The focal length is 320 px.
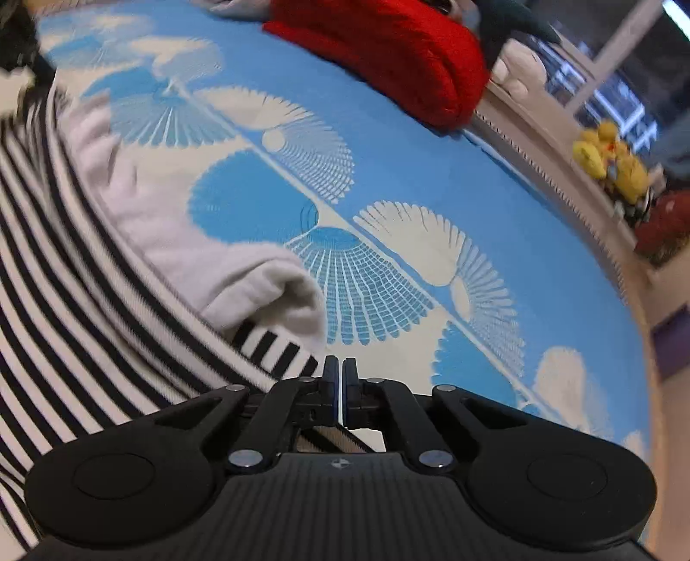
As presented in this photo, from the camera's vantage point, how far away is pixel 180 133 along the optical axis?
30.0 cm

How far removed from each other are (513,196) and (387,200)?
463 mm

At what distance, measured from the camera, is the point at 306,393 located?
0.098 m

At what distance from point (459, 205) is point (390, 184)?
0.457 feet

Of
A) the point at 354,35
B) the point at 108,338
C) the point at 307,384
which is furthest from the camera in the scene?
the point at 354,35

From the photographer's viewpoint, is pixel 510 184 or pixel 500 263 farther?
pixel 510 184

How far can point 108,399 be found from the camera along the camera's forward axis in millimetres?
144

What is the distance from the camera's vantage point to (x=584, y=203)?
0.909 metres

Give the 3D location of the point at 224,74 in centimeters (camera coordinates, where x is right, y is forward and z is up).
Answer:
(-19.5, 41.7, 35.7)

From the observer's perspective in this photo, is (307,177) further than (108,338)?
Yes

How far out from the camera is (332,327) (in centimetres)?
25.5

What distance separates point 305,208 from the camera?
1.047 feet

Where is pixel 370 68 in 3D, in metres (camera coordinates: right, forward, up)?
(0.063, 0.610, 0.513)

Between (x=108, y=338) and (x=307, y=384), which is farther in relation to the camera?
(x=108, y=338)

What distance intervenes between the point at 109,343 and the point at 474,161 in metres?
0.767

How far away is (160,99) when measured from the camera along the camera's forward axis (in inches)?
12.45

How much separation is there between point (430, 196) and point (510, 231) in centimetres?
20.3

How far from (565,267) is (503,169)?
13.05 inches

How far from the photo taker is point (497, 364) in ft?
1.048

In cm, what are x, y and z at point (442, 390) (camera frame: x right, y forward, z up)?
(2.9, 8.9, -2.9)

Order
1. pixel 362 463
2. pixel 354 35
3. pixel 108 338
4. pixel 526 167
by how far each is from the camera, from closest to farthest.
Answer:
pixel 362 463 → pixel 108 338 → pixel 354 35 → pixel 526 167

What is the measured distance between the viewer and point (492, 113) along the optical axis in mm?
894

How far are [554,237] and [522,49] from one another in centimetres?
74.9
